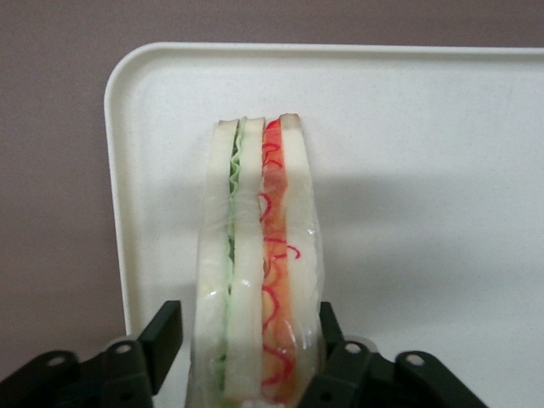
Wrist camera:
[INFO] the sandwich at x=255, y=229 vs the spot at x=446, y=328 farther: The spot at x=446, y=328
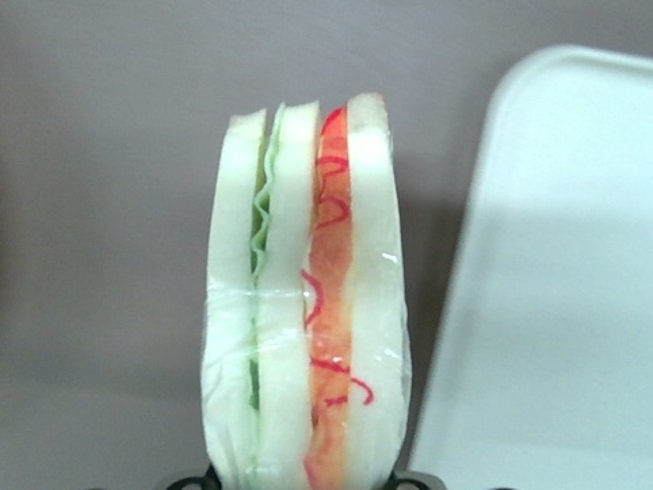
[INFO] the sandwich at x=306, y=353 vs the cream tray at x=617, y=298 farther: The cream tray
